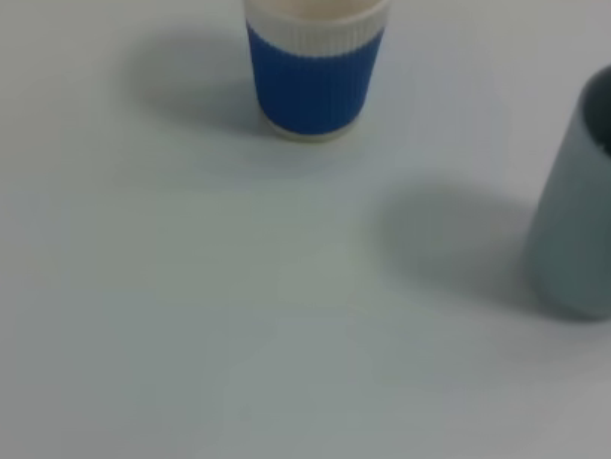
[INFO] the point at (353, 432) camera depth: 381 mm
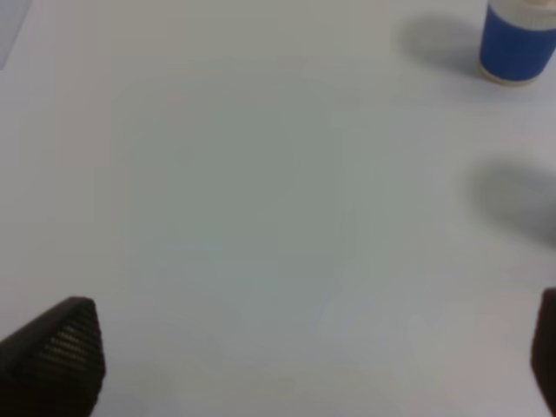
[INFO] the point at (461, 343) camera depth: 319 mm
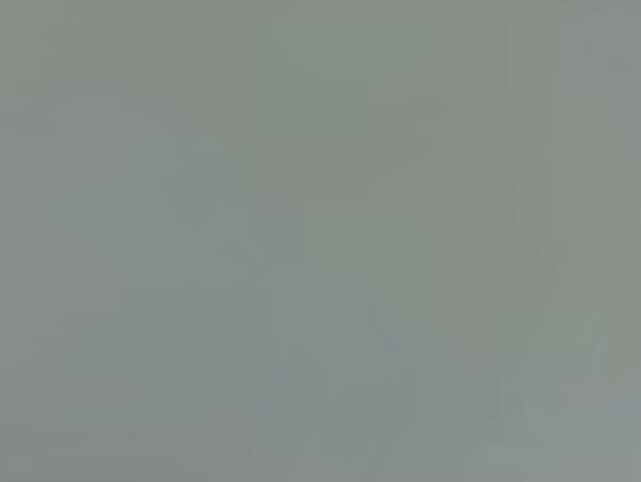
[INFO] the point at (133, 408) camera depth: 359 mm
